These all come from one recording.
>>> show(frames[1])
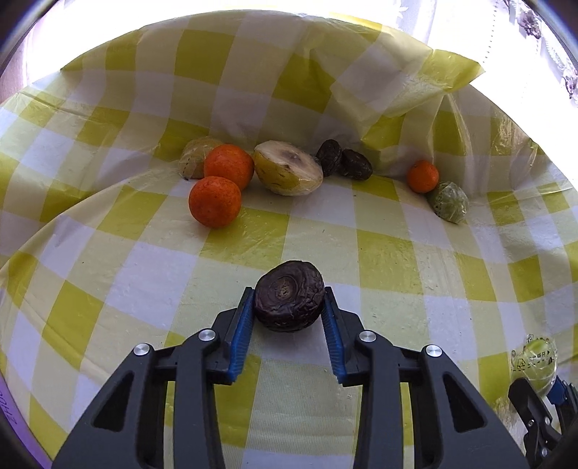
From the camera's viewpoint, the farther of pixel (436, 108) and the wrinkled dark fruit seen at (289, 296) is pixel (436, 108).
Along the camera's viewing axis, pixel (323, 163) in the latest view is 21 cm out.
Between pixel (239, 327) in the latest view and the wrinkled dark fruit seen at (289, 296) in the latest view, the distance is 3 cm.
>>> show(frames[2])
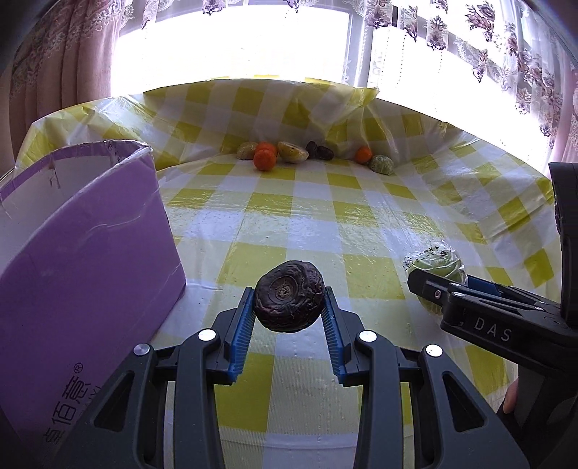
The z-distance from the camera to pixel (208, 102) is 39 cm.
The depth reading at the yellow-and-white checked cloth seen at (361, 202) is 32 cm.
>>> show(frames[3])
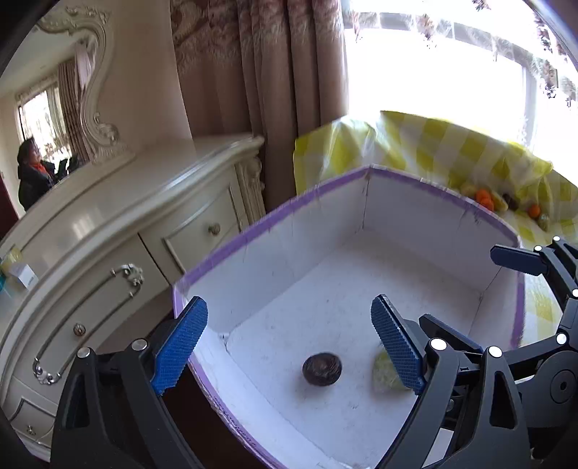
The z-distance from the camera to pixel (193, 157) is 43 cm.
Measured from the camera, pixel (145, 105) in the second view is 35 cm away.
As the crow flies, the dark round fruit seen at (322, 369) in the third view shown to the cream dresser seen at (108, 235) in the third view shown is 35 cm.
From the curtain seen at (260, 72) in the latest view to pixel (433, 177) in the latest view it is 50 cm.
